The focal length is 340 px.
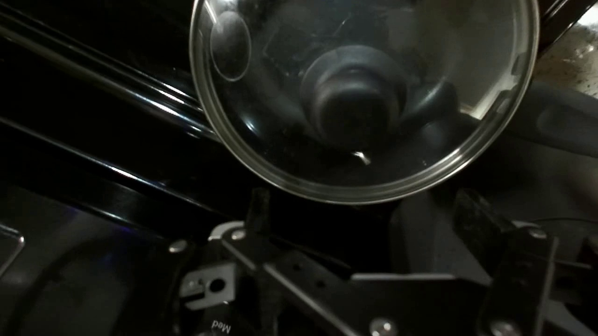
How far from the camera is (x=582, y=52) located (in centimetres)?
32.4

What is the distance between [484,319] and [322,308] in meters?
0.03

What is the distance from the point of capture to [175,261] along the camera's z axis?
0.10 meters

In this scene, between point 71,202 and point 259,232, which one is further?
point 71,202

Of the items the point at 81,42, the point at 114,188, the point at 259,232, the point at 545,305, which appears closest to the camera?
the point at 545,305

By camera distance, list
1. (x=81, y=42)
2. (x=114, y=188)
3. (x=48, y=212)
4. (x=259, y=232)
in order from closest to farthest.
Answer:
(x=259, y=232)
(x=48, y=212)
(x=114, y=188)
(x=81, y=42)

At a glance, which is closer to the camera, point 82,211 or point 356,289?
point 356,289

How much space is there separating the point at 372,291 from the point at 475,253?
80mm

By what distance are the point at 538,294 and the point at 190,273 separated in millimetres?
91

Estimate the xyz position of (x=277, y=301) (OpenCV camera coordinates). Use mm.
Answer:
(-7, 38, 98)

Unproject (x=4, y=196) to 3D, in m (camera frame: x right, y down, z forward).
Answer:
(-0.188, 0.018, 0.218)

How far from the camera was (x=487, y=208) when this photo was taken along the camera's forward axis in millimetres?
137

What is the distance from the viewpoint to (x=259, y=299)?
10.0 cm

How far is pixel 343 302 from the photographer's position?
7.8cm

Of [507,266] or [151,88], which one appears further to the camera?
[151,88]

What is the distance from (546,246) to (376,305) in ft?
0.23

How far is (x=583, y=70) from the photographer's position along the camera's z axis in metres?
0.33

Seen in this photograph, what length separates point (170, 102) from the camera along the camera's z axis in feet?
1.08

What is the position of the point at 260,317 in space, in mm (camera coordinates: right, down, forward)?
(-12, 44, 102)

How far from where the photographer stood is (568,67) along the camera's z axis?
334 mm

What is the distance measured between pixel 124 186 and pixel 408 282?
228 mm

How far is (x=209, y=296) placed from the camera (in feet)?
0.37

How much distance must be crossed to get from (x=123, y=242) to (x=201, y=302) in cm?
14.4
